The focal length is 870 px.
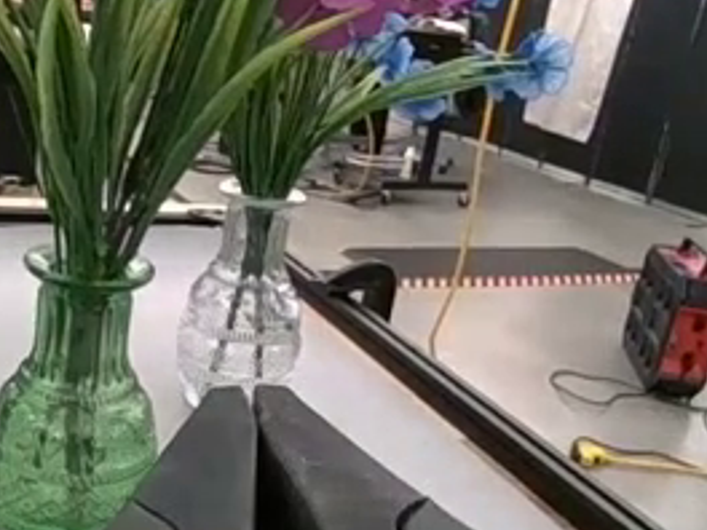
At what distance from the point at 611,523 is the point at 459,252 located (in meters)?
4.070

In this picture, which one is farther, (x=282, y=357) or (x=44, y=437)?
(x=282, y=357)

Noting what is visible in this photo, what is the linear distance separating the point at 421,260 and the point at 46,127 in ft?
13.173

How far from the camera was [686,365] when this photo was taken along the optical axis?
3352 millimetres

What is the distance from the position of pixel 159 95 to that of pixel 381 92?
181 mm

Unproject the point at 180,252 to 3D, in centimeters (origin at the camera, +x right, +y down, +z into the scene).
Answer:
(-15.6, -1.1, 76.8)

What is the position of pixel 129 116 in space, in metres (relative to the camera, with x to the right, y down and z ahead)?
(-0.078, -0.052, 0.297)

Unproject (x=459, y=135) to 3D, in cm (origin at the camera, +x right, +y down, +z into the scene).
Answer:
(66.5, -86.9, 611.7)

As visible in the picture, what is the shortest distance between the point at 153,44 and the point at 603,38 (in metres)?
5.970

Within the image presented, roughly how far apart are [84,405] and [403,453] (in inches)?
9.14

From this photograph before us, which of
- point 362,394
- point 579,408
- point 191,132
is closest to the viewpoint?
point 191,132

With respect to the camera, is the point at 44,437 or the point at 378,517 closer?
the point at 378,517

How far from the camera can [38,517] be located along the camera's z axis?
1.048ft

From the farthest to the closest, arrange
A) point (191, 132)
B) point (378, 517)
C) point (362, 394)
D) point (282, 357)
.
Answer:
point (362, 394) > point (282, 357) > point (191, 132) > point (378, 517)

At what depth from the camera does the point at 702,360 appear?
3.348 meters

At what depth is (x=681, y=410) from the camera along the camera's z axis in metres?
3.256

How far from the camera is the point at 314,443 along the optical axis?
8.8cm

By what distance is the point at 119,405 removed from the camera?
0.340 meters

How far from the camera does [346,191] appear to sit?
17.582 ft

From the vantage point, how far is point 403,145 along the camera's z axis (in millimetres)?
5780

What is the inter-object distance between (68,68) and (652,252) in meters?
3.590

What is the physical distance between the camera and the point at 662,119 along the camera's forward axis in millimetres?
5920

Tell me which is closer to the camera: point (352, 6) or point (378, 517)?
point (378, 517)
